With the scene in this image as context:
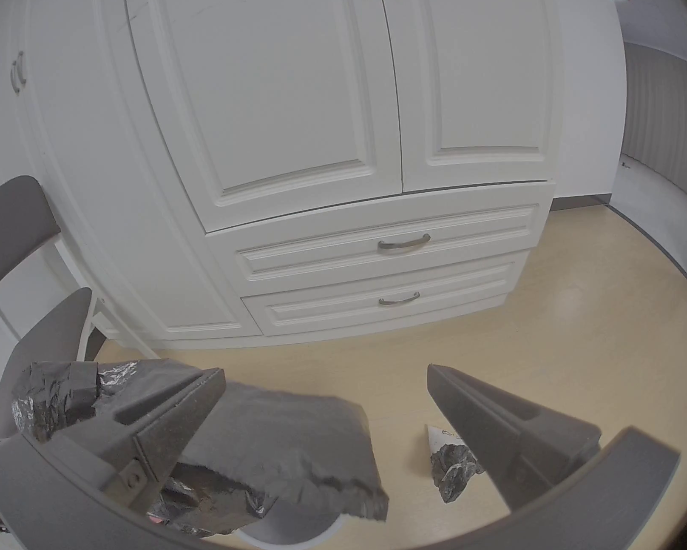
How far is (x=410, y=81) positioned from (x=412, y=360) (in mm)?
647

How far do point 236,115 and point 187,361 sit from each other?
31.70 inches

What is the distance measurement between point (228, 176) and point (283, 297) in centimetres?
30.5

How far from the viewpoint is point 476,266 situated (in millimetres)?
528

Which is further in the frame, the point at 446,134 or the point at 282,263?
the point at 282,263

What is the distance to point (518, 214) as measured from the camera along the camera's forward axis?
1.399 feet

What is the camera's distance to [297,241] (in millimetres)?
422

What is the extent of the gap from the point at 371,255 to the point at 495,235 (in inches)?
11.77

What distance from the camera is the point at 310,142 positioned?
314 millimetres

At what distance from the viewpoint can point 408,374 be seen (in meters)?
0.58

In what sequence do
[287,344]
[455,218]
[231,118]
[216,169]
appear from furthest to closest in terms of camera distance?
1. [287,344]
2. [455,218]
3. [216,169]
4. [231,118]

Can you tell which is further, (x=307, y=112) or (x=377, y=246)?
(x=377, y=246)

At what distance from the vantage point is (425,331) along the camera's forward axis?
2.206 feet

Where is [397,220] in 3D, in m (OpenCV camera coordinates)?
(0.104, -0.102, 0.409)

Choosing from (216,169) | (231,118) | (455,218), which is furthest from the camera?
(455,218)

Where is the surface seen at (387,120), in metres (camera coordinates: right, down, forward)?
(0.075, -0.245, 0.303)

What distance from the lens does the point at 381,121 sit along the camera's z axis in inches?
11.96

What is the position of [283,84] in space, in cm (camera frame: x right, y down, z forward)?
(-8.3, -28.1, 25.1)

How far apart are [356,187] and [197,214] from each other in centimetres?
30.9

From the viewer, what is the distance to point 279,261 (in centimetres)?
44.6

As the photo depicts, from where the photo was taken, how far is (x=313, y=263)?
18.26 inches

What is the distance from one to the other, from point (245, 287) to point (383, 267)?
1.053 feet

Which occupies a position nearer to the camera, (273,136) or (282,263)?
(273,136)
